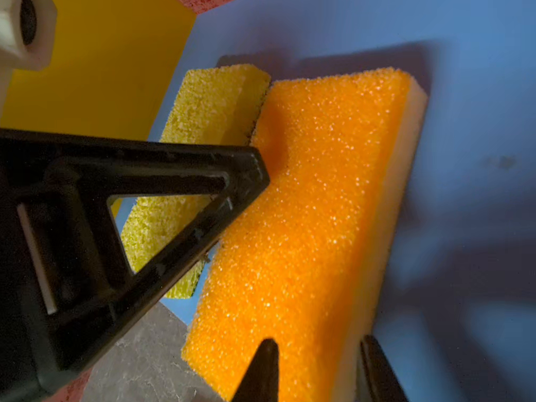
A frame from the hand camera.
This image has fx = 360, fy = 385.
gripper advance to level with the yellow sponge near column 205, row 110 - 13.7 centimeters.
the yellow sponge near column 205, row 110 side-to-side offset from the fingertips - Left: 6.4 centimeters.
wrist image vertical delta from the gripper axis to the yellow sponge near column 205, row 110 - Up: 1.7 centimeters.
